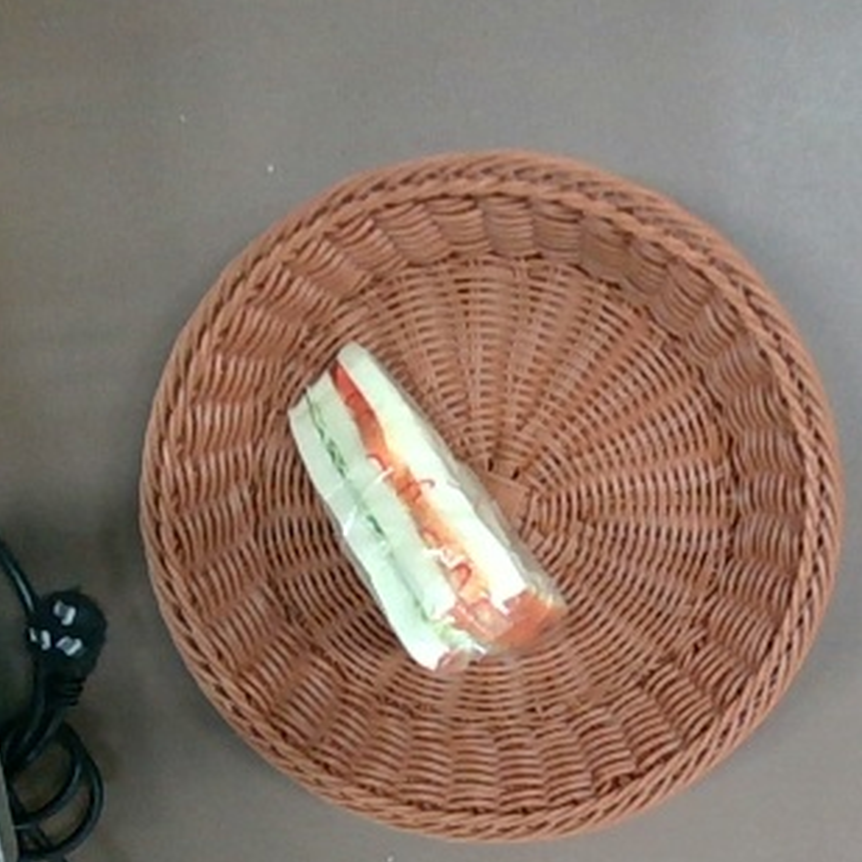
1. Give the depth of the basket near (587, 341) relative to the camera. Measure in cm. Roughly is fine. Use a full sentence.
Measured from the camera, the basket near (587, 341) is 46 cm away.
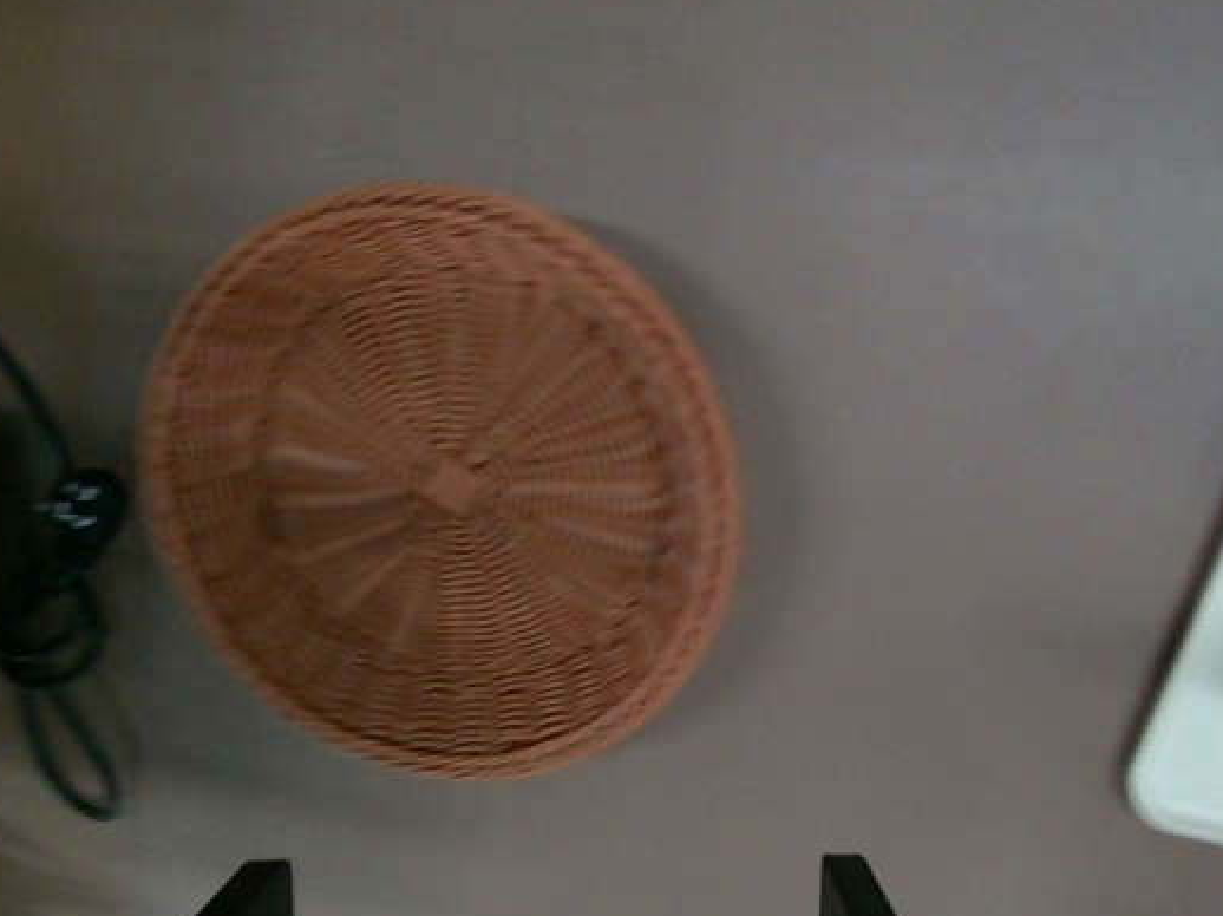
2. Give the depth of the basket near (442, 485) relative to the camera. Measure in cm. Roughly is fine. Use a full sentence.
Measured from the camera, the basket near (442, 485) is 46 cm away.
